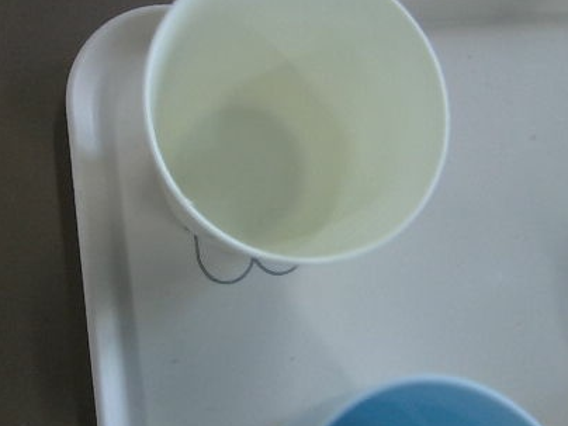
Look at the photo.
**Now find how far the spot at (196,166) is from the spot at (480,328). I need it in cm.**
12.8 cm

**What's the depth of the spot at (480,328) in this frame? I need it in cm.**
26.5 cm

**If I'm looking through this camera, how far away is the spot at (532,169)? I need it in cm.**
28.2 cm

**Depth estimate for the spot at (196,166), please. I need it in cm.**
24.0 cm

**How far apart, point to point, are the spot at (208,110) and the spot at (346,9)? I need it in cm.**
6.5 cm

